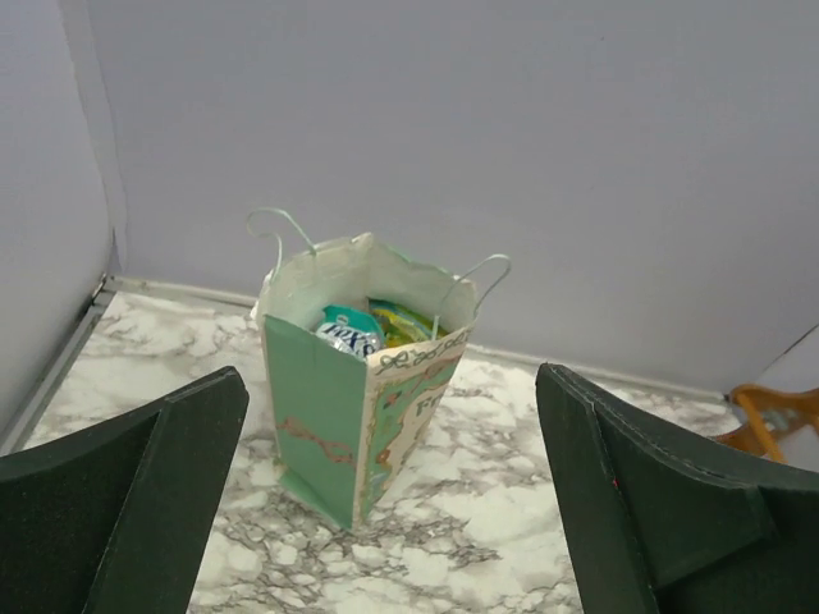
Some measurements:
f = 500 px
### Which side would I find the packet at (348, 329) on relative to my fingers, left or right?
left

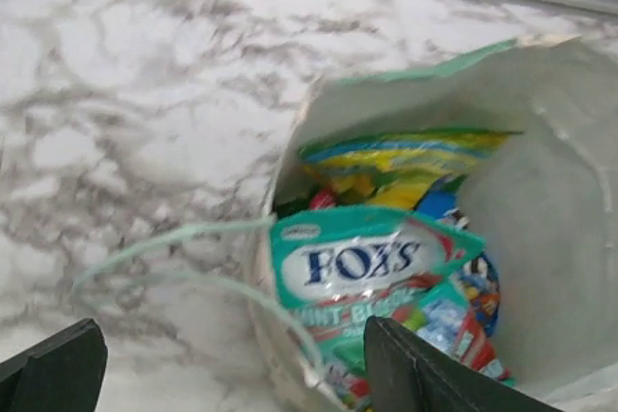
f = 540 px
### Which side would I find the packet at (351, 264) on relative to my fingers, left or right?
right

